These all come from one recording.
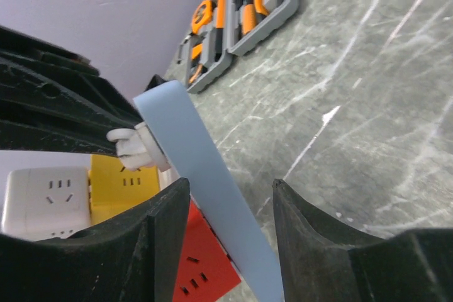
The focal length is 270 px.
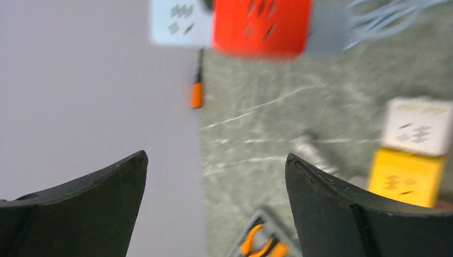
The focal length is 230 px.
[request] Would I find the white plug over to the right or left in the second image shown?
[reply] right
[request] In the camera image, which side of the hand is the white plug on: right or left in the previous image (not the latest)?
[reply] left
